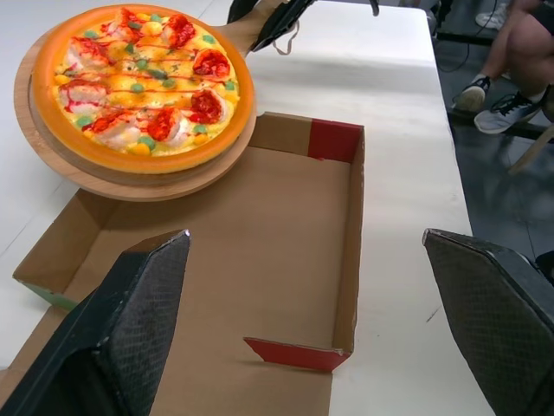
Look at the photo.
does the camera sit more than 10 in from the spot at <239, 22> Yes.
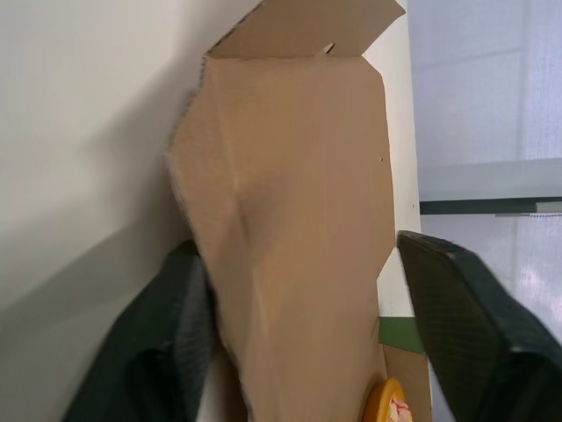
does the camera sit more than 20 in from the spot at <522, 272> Yes.
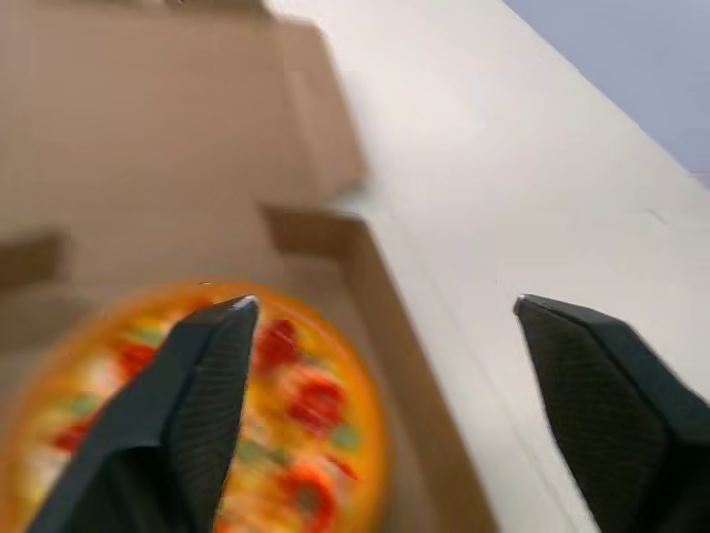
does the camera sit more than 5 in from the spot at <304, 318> Yes.
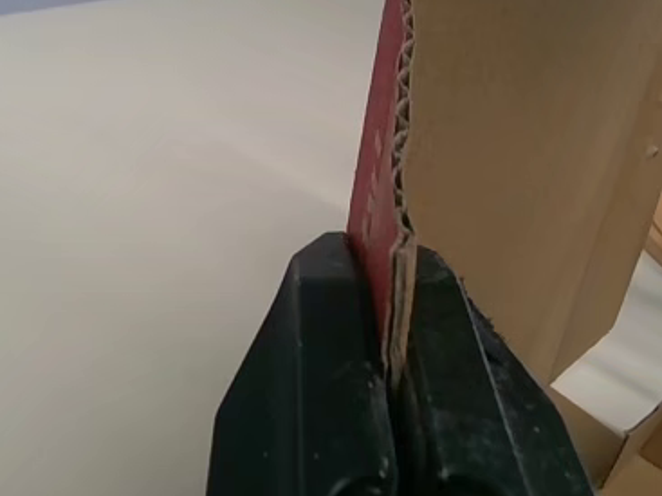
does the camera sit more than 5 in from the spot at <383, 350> No.
